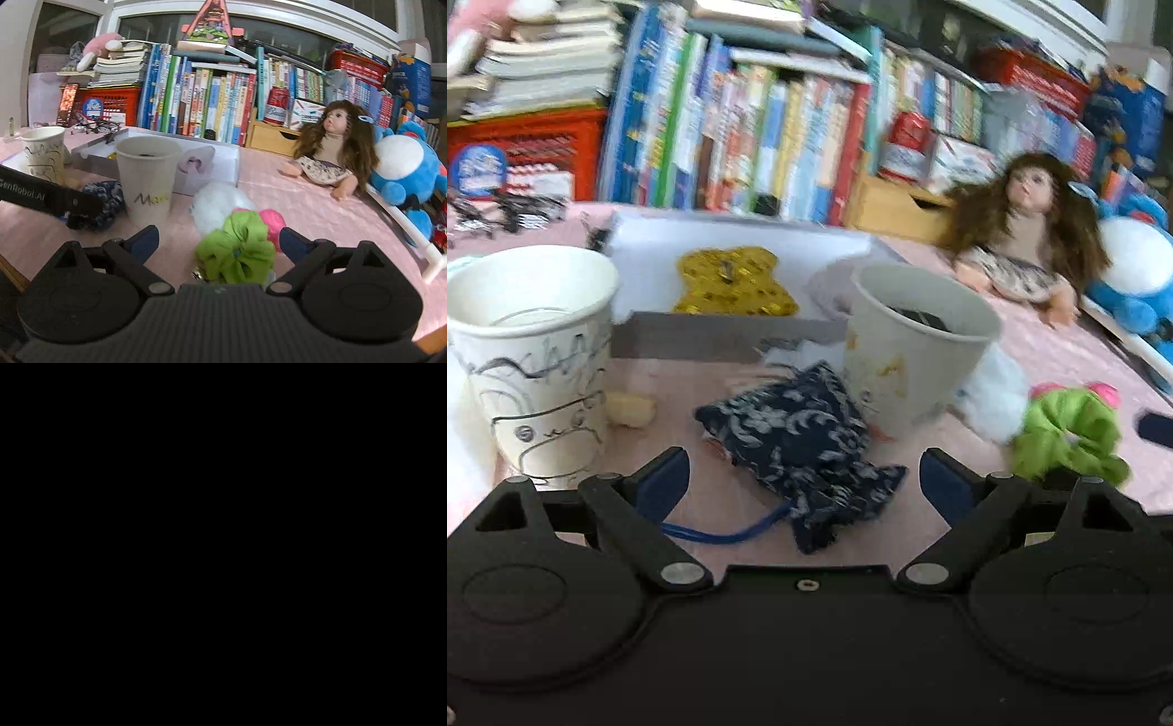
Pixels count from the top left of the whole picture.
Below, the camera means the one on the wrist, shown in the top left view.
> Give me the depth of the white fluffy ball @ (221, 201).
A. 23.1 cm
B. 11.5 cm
A.
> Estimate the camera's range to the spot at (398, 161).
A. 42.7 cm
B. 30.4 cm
B.
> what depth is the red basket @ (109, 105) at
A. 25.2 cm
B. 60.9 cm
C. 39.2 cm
B.
